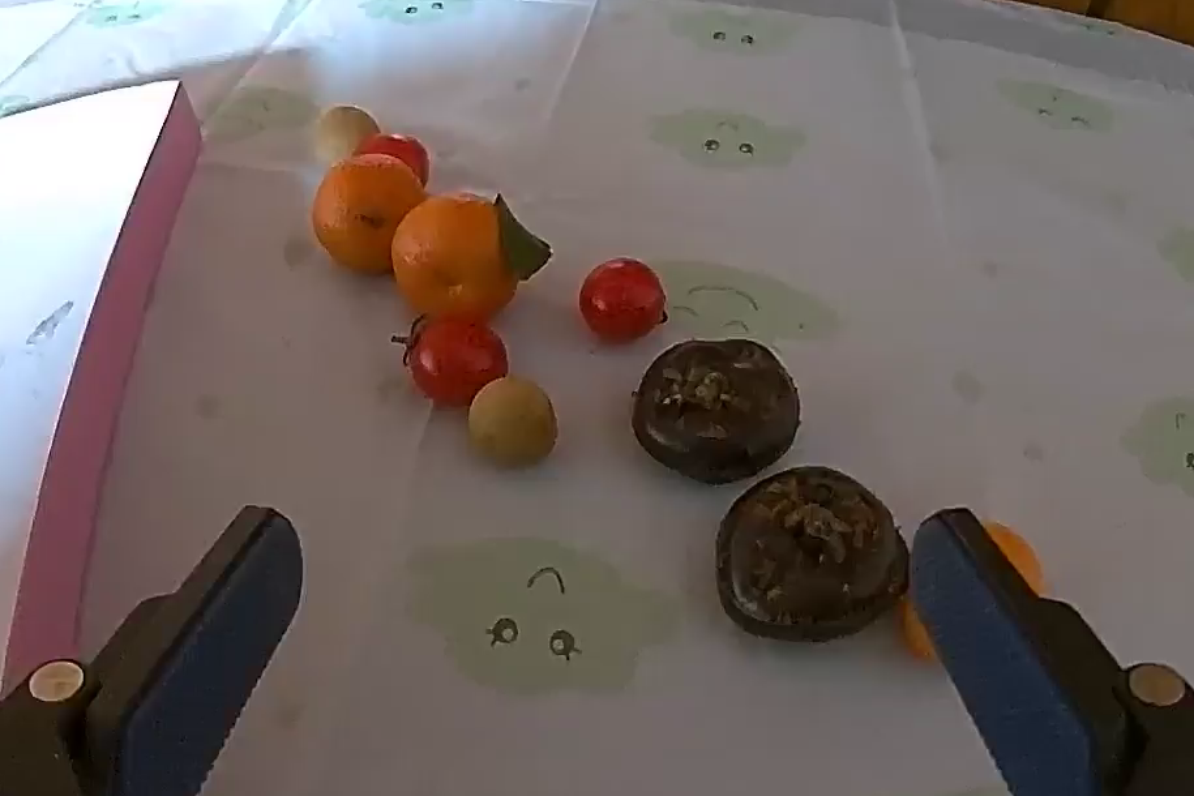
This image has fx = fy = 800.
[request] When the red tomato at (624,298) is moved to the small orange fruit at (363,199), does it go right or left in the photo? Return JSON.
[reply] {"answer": "left"}
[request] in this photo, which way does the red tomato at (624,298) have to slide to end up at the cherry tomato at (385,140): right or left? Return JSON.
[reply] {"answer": "left"}
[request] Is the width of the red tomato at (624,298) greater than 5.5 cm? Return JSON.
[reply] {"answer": false}
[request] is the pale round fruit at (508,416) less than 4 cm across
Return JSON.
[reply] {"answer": true}
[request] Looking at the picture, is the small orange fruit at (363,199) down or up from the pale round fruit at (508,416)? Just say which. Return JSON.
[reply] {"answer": "up"}
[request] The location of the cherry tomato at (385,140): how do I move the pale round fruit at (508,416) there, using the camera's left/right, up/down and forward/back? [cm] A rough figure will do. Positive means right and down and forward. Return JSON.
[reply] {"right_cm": -6, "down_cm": -9, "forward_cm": 8}
